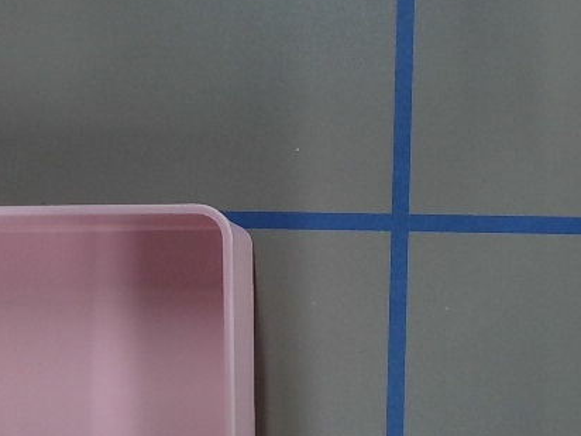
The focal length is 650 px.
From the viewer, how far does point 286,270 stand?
0.384 meters

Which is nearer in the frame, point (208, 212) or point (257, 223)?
point (208, 212)

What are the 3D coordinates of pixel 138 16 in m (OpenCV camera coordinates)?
(-0.090, -0.120, 0.395)

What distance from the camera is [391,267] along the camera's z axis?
377mm

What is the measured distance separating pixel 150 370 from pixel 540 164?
25.8cm

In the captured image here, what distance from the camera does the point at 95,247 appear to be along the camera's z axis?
0.395 meters

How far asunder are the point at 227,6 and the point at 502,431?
11.65 inches

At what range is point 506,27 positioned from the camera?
37.1 centimetres

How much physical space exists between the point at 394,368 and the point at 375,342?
19 millimetres

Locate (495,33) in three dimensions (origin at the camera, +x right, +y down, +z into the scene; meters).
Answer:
(0.119, -0.107, 0.371)

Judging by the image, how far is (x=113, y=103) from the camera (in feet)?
1.301

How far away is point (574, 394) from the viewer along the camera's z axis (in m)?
0.365

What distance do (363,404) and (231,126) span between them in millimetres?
181

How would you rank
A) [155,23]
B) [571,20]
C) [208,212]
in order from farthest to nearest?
[155,23], [571,20], [208,212]

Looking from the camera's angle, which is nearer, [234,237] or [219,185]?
[234,237]

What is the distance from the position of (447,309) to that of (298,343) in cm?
9.0

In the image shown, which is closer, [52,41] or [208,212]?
[208,212]

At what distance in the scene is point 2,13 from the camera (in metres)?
0.405

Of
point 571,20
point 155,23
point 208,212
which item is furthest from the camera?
point 155,23

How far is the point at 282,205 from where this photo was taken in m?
0.385

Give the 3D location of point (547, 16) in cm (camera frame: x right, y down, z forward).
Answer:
(14.8, -11.6, 36.8)

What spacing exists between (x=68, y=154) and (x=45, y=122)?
0.078ft

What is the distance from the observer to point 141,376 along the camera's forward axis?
1.281ft
